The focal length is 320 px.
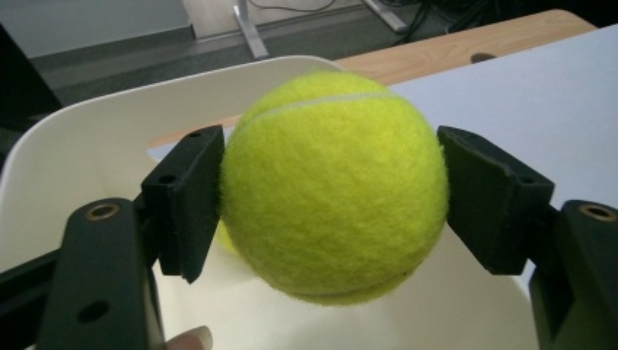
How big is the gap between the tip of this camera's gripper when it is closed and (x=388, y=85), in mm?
377

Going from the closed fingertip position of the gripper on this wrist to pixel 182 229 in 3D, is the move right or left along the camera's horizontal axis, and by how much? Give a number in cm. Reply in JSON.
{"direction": "left", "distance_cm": 3.5}

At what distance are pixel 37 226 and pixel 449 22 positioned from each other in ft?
6.73

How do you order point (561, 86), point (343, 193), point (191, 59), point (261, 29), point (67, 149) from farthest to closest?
point (261, 29) > point (191, 59) > point (561, 86) > point (67, 149) > point (343, 193)

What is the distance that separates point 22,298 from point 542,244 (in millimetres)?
114

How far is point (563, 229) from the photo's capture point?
0.07m

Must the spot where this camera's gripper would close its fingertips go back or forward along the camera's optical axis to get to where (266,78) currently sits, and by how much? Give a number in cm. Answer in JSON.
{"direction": "forward", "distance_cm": 9.7}

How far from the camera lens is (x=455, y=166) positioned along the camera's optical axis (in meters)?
0.09

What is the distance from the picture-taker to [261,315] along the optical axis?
24.2 centimetres

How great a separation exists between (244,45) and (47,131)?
1.58 metres

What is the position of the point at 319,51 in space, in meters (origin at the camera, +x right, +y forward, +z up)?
(0.056, 1.596, 0.623)

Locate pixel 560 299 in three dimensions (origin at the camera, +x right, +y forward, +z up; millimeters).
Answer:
(53, 66, -26)

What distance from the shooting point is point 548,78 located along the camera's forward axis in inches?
17.00

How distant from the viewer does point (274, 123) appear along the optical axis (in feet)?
0.21

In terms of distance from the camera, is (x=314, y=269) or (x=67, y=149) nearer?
(x=314, y=269)

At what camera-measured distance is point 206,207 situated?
85 millimetres

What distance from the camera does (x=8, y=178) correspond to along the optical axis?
0.472 feet

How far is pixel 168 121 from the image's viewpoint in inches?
7.86

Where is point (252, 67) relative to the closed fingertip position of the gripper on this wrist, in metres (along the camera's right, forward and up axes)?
(-0.040, 0.089, 0.062)

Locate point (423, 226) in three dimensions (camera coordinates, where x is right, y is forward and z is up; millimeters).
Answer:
(24, 67, -11)

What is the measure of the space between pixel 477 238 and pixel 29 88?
57.34 inches

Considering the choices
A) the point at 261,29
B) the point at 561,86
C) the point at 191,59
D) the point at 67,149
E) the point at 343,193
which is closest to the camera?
the point at 343,193

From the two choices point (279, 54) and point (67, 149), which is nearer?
point (67, 149)

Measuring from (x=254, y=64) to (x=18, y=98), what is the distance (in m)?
1.34

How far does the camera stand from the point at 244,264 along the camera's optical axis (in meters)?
0.27

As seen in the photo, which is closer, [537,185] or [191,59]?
[537,185]
